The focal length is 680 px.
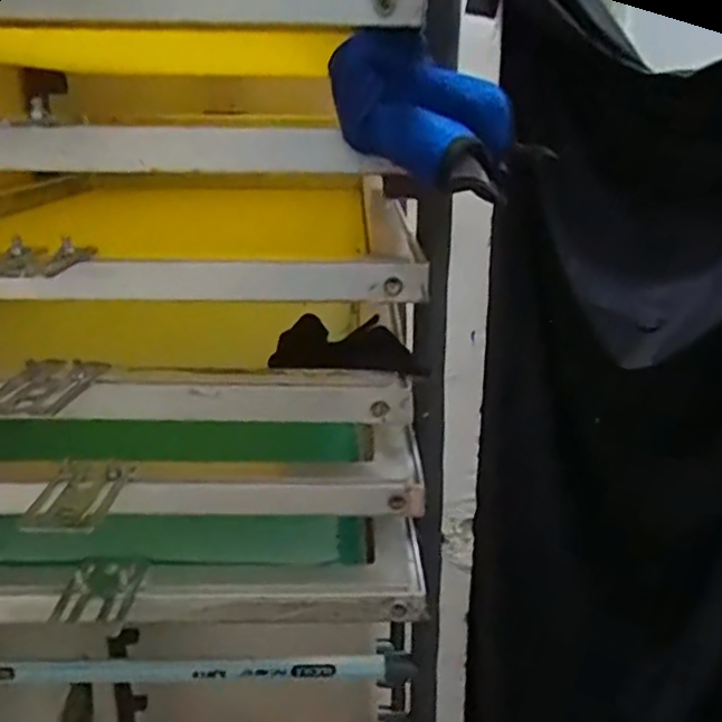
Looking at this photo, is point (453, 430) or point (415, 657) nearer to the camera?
point (415, 657)

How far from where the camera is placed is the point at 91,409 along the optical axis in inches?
17.62

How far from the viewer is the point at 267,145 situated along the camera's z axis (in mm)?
387

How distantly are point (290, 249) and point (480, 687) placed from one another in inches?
47.35

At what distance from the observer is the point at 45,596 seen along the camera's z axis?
490mm

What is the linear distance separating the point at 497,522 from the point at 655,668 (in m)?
0.432

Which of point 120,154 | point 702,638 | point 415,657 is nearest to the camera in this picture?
point 120,154

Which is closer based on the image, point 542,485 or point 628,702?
point 542,485

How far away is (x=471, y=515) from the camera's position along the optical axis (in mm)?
1316

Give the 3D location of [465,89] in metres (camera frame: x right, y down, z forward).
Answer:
(0.065, -0.169, 0.427)

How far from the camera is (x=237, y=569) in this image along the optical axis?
0.513 metres

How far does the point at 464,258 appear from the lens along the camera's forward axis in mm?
1096

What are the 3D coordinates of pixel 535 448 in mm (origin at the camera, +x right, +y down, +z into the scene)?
(296, 148, 1157)

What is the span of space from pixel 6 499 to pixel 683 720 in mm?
1384

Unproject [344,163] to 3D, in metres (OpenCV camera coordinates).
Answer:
(-0.009, -0.112, 0.388)

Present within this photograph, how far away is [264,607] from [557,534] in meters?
0.912

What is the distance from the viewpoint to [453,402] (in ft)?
4.046

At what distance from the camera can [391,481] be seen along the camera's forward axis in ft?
1.606

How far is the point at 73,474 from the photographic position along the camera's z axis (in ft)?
1.578

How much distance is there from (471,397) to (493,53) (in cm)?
56.3

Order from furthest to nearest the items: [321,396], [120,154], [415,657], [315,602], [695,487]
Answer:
[695,487], [415,657], [315,602], [321,396], [120,154]

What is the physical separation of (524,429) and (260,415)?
76.1 cm

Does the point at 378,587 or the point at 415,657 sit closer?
the point at 378,587
